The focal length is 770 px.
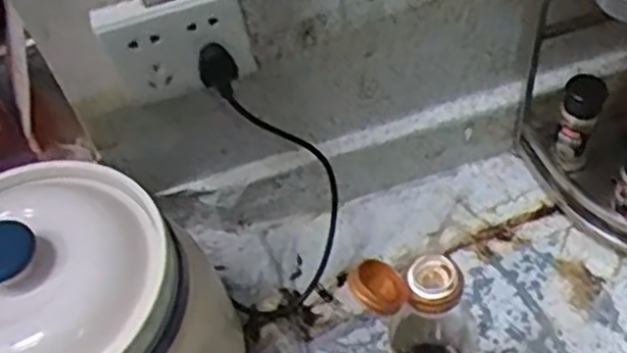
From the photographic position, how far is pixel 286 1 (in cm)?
63.8

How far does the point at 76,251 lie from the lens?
1.806 feet

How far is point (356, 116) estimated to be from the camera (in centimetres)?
75.5

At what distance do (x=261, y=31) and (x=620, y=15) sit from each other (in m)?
0.295

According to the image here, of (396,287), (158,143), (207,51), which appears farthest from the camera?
(158,143)

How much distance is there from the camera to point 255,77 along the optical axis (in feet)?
2.189

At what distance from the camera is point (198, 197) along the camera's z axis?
75.9 centimetres

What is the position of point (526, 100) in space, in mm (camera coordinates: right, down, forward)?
(214, -77, 768)

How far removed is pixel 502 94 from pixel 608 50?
123 millimetres

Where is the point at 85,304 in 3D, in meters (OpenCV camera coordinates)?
(-0.152, 0.086, 0.529)

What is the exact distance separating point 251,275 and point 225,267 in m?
0.037

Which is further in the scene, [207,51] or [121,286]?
[207,51]

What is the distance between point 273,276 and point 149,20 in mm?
282

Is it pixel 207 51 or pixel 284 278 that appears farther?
pixel 284 278

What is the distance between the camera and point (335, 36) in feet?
2.215

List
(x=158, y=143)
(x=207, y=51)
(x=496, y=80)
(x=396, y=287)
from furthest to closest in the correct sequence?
(x=496, y=80), (x=158, y=143), (x=207, y=51), (x=396, y=287)

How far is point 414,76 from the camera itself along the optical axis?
733 millimetres

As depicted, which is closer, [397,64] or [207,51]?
[207,51]

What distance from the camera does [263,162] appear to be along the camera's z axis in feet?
2.531

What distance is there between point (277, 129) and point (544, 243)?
11.49 inches

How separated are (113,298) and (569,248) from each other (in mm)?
448

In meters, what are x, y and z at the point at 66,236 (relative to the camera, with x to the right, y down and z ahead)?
(-0.174, 0.043, 0.565)

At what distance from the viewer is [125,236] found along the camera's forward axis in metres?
0.565
